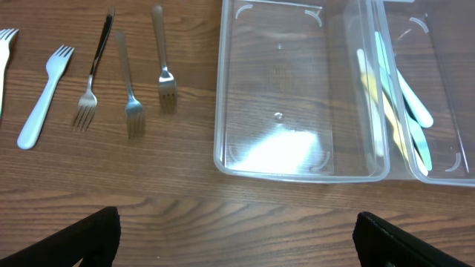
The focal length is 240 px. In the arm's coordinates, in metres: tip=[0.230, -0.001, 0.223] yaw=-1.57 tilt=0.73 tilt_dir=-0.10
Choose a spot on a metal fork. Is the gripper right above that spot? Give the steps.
Metal fork: pixel (134, 110)
Where the gripper would land: (220, 206)
Offset right in the image ≈ -0.124 m
Offset up in the image ≈ 0.127 m
Image right, in the arm's axes = (cos(yaw), sin(yaw)) = (cos(-1.57), sin(-1.57)) = (0.001, -1.000)
Image up, in the arm's axes = (-sin(yaw), cos(yaw)) = (1.000, 0.001)
Move = offset right · image right + offset up · image up = -0.124 · (0.001, -1.000) + 0.127 · (1.000, 0.001) = (0.127, 0.124) m
Goal = tip + move = (0.230, -0.001) + (0.127, 0.124) = (0.357, 0.123) m
Length of the move = √(0.127² + 0.124²) = 0.177 m
Lined up (within 0.02 m)? 0.177 ≥ 0.02, so no
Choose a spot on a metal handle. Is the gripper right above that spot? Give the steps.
Metal handle: pixel (157, 10)
Where the gripper would land: (220, 206)
Offset right in the image ≈ -0.110 m
Offset up in the image ≈ 0.300 m
Image right, in the arm's axes = (cos(yaw), sin(yaw)) = (cos(-1.57), sin(-1.57)) = (0.001, -1.000)
Image up, in the arm's axes = (-sin(yaw), cos(yaw)) = (1.000, 0.001)
Move = offset right · image right + offset up · image up = -0.110 · (0.001, -1.000) + 0.300 · (1.000, 0.001) = (0.300, 0.110) m
Goal = tip + move = (0.230, -0.001) + (0.300, 0.110) = (0.530, 0.109) m
Length of the move = √(0.300² + 0.110²) = 0.320 m
Lined up (within 0.02 m)? 0.320 ≥ 0.02, so no
